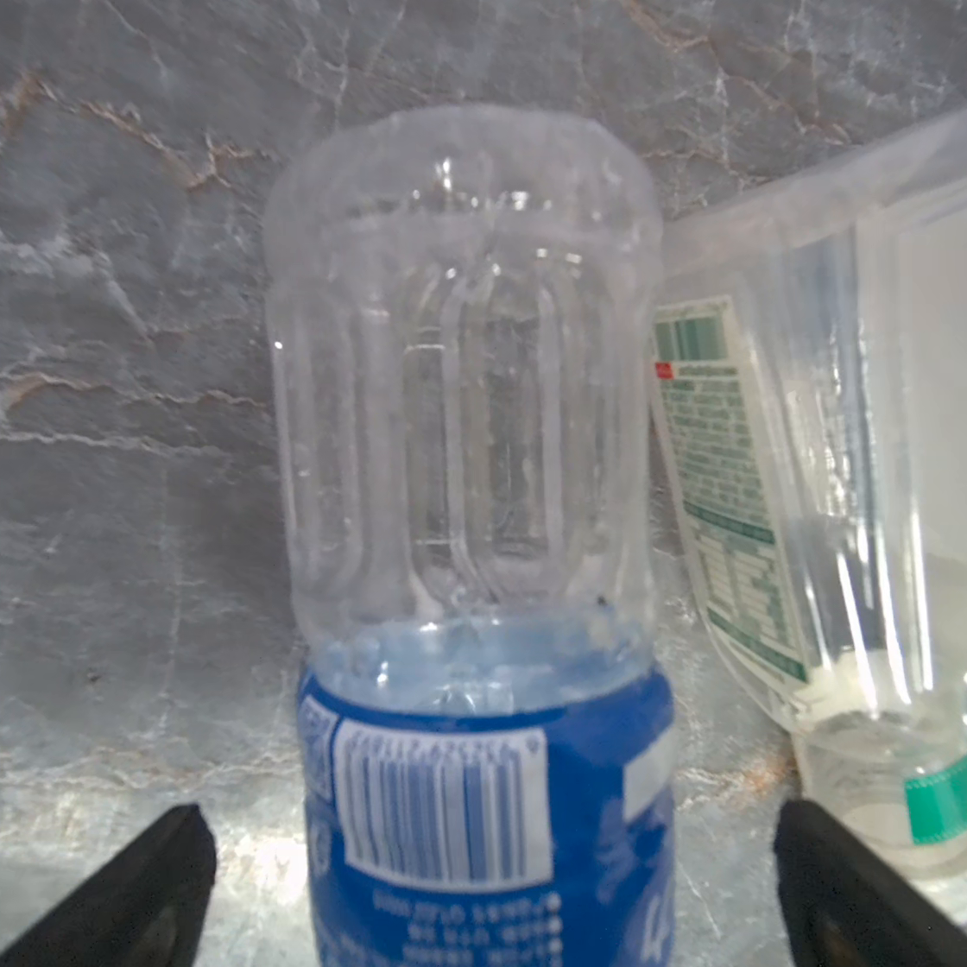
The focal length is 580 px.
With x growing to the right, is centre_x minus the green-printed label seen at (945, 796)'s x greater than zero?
no
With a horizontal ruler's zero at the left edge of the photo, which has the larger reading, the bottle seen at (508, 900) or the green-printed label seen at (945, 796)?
the green-printed label
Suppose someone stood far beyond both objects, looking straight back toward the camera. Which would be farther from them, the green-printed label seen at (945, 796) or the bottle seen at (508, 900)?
the bottle
